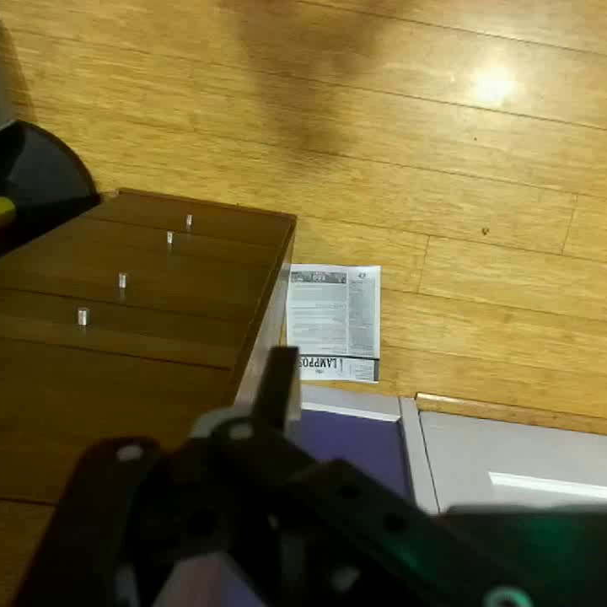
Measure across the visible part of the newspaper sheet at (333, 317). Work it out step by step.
Real size ≈ 27.6 cm
Edge pixels: (331, 379), (335, 265)
Size in the image = sqrt((335 - 331)^2 + (379 - 265)^2) = 114 px
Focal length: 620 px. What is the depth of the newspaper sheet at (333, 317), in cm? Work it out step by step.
Depth = focal length * real size / size in the image = 620 * 27.6 / 114 = 150.1 cm
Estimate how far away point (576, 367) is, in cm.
146.6
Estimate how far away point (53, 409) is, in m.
0.519
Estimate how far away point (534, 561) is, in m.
0.087
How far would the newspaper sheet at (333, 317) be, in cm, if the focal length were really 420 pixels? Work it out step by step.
Depth = focal length * real size / size in the image = 420 * 27.6 / 114 = 101.7 cm
